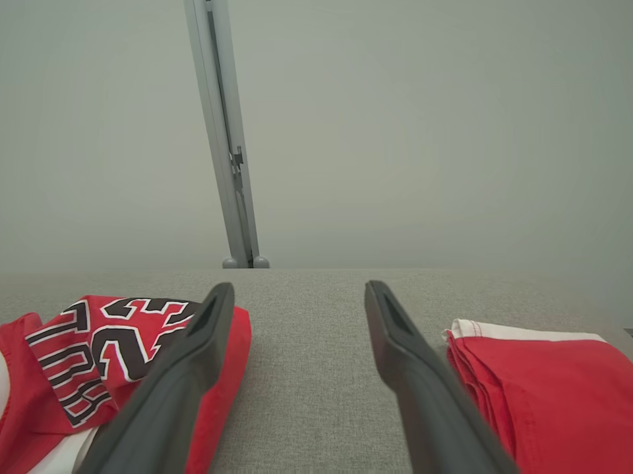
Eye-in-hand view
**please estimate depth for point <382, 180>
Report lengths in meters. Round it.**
around 0.69 m

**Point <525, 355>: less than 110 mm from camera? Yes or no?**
no

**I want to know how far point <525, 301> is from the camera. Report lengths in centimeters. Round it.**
around 40 cm

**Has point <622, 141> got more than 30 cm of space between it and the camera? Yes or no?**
yes

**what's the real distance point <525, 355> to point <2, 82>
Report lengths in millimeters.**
around 1001 mm

